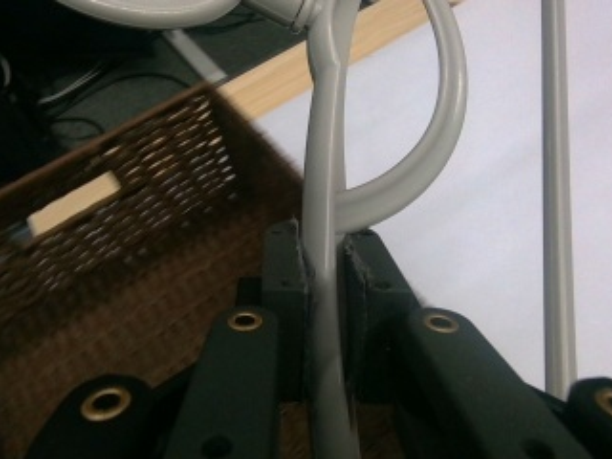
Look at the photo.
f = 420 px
Going straight from the spot at (523, 106) to the basket located at (85, 259) covers 43.1 centimetres.
The z-distance from the camera to the basket located at (85, 259) is 33.3 centimetres.
In the comparison between the spot at (161, 182) and the spot at (276, 123), the closer to the camera is the spot at (161, 182).
The distance between the lens and the spot at (129, 155) is 29.3 centimetres.
The range from the camera to the spot at (73, 73) is 163.4 centimetres.
The range from the camera to the spot at (67, 264) is 32.7 centimetres.
